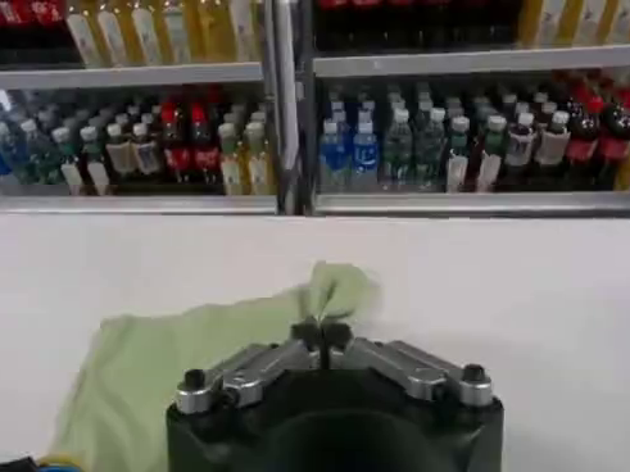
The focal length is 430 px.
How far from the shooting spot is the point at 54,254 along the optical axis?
1.461ft

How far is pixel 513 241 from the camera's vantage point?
43.1 centimetres

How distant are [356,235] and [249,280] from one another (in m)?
0.122

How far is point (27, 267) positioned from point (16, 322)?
7.5 centimetres

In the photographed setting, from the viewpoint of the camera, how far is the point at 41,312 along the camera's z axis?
15.19 inches

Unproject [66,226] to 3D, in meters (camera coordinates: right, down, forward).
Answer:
(-0.285, -0.011, 0.480)

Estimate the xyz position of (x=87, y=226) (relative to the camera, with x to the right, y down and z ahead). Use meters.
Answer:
(-0.259, -0.011, 0.479)

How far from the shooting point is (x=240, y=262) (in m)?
0.425

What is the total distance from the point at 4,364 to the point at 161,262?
0.508ft

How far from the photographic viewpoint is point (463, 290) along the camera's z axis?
15.20 inches

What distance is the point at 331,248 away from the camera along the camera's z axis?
43.5 cm

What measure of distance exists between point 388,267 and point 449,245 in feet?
0.236

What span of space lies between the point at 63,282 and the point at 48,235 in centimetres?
8.9

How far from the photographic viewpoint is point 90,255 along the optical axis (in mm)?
441

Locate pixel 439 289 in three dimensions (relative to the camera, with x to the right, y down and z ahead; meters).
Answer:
(0.114, 0.049, 0.388)

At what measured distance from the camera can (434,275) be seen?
0.401 meters

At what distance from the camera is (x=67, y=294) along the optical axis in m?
0.401
